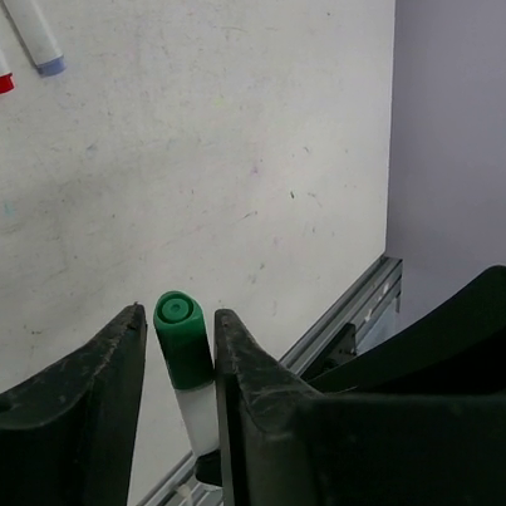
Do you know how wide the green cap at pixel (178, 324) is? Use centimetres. About 1.1 centimetres
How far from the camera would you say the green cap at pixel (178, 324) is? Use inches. About 4.7 inches
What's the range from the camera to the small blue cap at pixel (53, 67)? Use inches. About 8.6 inches
